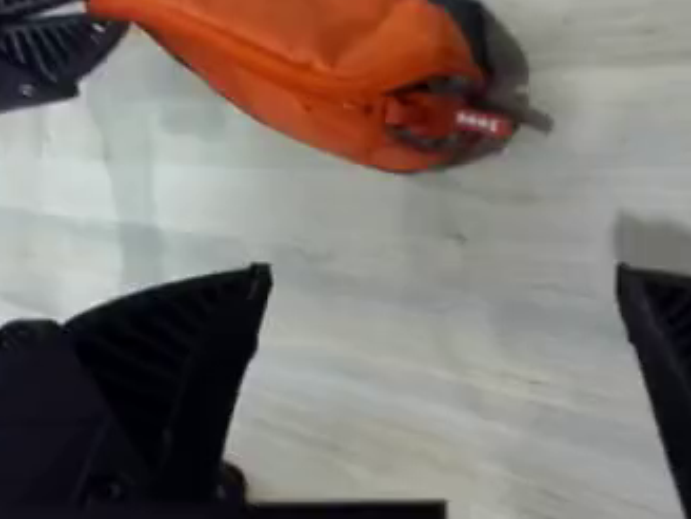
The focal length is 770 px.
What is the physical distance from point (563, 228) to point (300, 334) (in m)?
0.194

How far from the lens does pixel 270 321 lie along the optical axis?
0.486 metres

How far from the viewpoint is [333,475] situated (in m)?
0.458

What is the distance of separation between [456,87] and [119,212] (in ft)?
1.213

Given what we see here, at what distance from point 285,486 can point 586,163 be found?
29.0cm

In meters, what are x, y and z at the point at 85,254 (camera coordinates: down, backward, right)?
(-0.005, -0.660, -0.210)

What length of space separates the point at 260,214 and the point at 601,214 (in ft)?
0.764

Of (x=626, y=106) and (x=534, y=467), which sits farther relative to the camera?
(x=534, y=467)

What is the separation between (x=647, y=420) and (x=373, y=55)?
184 millimetres

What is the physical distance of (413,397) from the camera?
40.2cm

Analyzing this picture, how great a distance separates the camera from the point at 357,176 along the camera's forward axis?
0.414m

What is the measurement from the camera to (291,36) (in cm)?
32.0

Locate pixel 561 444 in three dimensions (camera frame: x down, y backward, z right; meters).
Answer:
(0.082, -0.339, 0.096)

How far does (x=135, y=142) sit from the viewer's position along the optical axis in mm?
581

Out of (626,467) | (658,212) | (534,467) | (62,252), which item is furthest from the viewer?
(62,252)

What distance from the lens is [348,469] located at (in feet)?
1.469

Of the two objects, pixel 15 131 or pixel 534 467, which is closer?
pixel 534 467

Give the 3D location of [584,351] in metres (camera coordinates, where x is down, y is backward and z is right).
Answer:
(0.039, -0.323, 0.103)

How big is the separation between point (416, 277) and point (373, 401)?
7.8 centimetres

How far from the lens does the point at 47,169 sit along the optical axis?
69.5cm

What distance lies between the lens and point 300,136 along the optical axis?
34.5cm

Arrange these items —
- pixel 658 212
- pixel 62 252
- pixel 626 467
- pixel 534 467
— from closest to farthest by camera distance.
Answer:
1. pixel 658 212
2. pixel 626 467
3. pixel 534 467
4. pixel 62 252

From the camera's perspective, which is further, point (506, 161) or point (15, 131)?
point (15, 131)
